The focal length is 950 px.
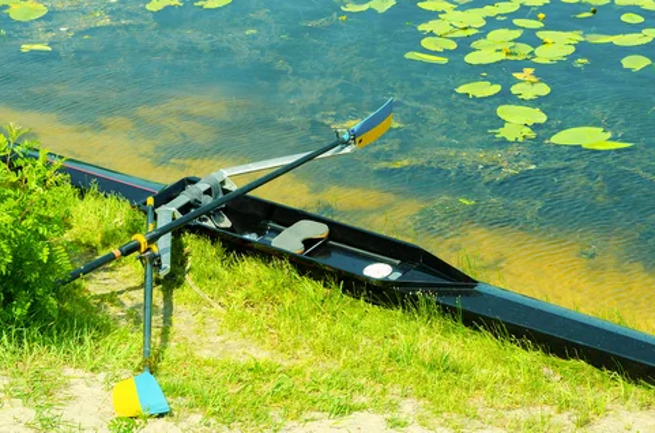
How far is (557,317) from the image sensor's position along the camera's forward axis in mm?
4876

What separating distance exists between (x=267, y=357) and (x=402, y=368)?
0.69 m

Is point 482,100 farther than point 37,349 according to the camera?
Yes

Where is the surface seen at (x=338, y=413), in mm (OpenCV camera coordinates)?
(49, 890, 4271)

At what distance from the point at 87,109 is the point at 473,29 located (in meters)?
3.70

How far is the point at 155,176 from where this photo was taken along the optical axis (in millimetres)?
7535

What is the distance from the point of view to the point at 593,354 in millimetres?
4739

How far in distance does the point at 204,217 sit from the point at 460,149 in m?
2.47

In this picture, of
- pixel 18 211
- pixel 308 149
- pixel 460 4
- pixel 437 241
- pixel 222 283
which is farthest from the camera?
pixel 460 4

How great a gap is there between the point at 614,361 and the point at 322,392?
1.47 m

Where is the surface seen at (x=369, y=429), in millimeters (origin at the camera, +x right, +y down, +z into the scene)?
(184, 930, 4124)

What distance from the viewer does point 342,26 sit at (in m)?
9.46

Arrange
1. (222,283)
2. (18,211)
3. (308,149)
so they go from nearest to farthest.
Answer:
(18,211) → (222,283) → (308,149)

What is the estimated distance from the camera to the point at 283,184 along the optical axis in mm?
7337

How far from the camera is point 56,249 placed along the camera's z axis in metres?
4.54

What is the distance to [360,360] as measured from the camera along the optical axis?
15.6 feet

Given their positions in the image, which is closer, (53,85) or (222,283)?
(222,283)

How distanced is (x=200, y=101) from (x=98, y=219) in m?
2.69

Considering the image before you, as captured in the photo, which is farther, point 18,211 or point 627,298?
point 627,298

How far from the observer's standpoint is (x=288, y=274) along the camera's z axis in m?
5.46

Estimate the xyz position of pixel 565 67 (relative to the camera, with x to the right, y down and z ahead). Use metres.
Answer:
(2.09, -1.31, 8.40)

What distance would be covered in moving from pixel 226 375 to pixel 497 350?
1.40 m

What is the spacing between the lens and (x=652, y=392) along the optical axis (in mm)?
4600
